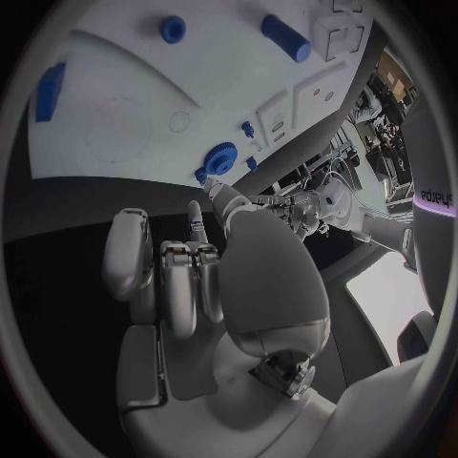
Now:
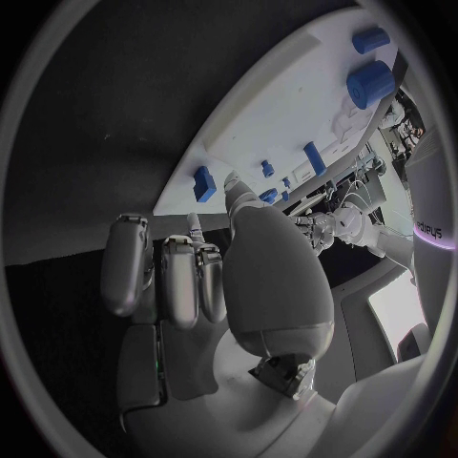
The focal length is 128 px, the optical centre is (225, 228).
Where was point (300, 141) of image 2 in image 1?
[250, 4]
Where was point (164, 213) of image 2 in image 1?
[47, 173]
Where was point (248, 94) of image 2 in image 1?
out of view
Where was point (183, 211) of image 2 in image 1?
[73, 169]
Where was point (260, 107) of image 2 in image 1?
out of view
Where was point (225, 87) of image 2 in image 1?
out of view
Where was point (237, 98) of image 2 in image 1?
out of view
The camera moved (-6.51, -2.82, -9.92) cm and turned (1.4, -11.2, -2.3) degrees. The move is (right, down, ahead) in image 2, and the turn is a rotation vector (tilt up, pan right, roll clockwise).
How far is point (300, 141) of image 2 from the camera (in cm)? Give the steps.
In image 1: (250, 4)
Lens distortion: too large to triangulate
Estimated depth: about 12.8 cm
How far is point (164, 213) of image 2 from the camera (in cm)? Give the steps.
In image 1: (47, 173)
Lens distortion: too large to triangulate
Estimated depth: about 17.1 cm
